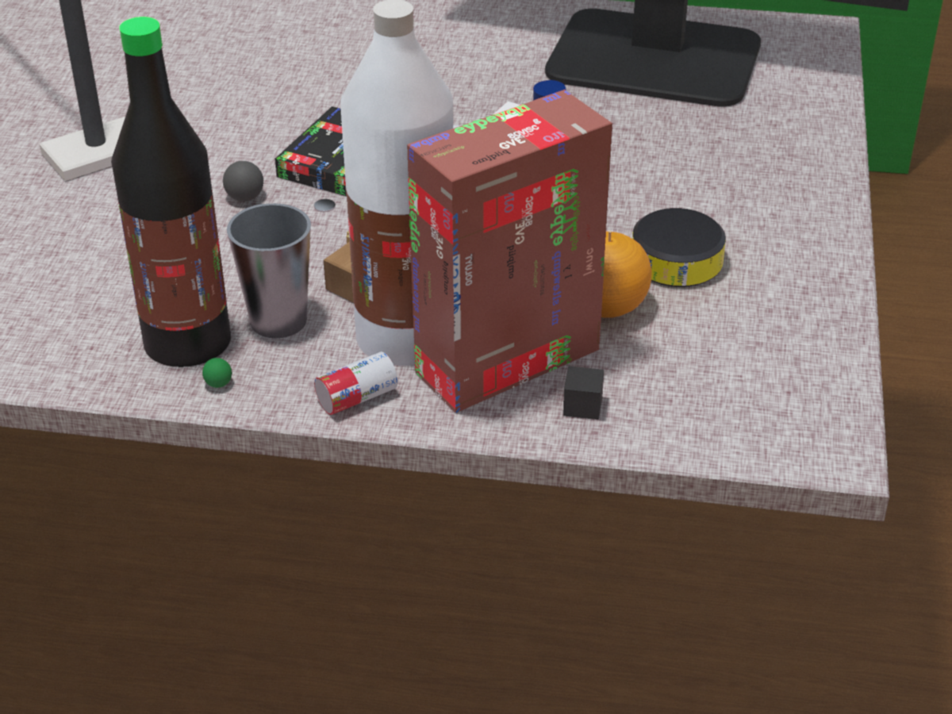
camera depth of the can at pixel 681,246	1.42 meters.
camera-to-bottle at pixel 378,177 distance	1.22 meters.
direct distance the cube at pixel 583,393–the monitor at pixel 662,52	0.61 meters.
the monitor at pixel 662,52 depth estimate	1.75 meters.
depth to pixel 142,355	1.35 meters.
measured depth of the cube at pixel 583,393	1.27 meters.
